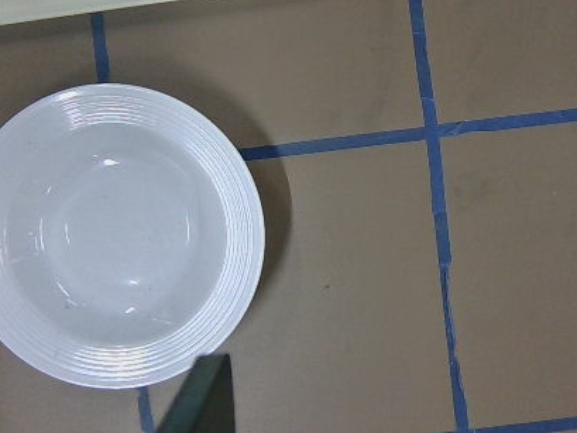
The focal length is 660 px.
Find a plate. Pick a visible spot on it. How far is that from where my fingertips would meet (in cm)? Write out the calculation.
Where the fingertips would meet: at (427, 364), depth ≈ 16.0 cm
Plate: at (112, 219), depth ≈ 50.1 cm
Forward = object depth - fingertip depth = 50.1 - 16.0 = 34.1 cm
Right of the fingertips ≈ -21.6 cm
Down from the fingertips ≈ 1.2 cm
Straight-line distance = sqrt(forward^2 + right^2 + down^2) = sqrt(34.1^2 + (-21.6)^2 + 1.2^2) = 40.4 cm
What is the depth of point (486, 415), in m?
0.509
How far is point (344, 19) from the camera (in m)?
0.502
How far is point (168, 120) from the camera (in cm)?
47.5
